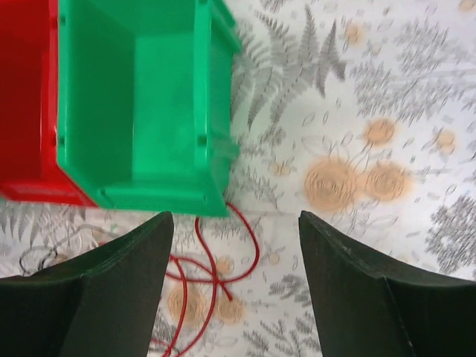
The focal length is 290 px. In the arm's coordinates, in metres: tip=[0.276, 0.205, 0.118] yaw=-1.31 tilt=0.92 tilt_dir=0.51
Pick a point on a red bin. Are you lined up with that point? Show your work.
Red bin: at (20, 20)
Spot straight below the gripper: (274, 205)
Error right in the image ≈ -0.218 m
Error up in the image ≈ 0.164 m
Image right, in the arm's axes = (cos(yaw), sin(yaw)) = (cos(-1.31), sin(-1.31)) = (0.258, -0.966)
Image up, in the arm's axes = (-sin(yaw), cos(yaw)) = (0.966, 0.258)
Move = error right × image right + error up × image up = -0.218 × (0.258, -0.966) + 0.164 × (0.966, 0.258) = (0.102, 0.253) m
Goal = tip + move = (0.276, 0.205) + (0.102, 0.253) = (0.378, 0.458) m
Distance to move = √(0.102² + 0.253²) = 0.273 m
Lined up (within 0.02 m)? 0.273 ≥ 0.02, so no
